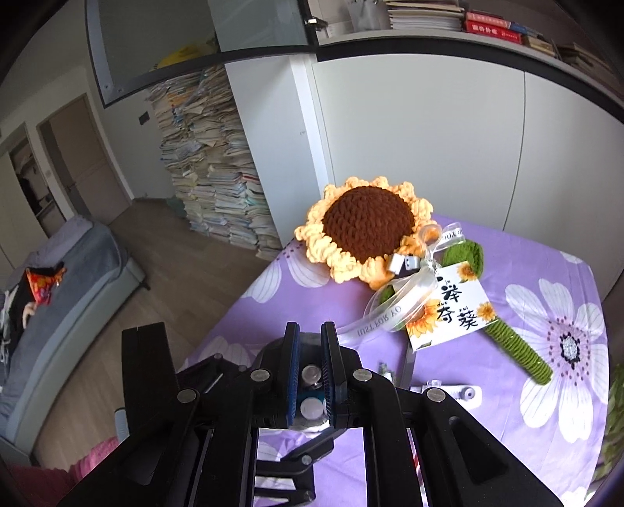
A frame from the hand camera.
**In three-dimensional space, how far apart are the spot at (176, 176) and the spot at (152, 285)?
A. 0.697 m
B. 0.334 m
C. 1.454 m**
A. 0.697 m

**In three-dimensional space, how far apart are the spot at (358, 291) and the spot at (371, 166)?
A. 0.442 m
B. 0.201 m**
A. 0.442 m

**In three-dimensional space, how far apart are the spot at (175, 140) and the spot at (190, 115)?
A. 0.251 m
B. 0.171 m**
A. 0.251 m

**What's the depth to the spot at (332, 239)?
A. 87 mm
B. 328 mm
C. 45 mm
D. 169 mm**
B. 328 mm

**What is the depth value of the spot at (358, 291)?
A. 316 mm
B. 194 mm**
A. 316 mm

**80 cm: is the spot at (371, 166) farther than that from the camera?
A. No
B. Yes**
A. No

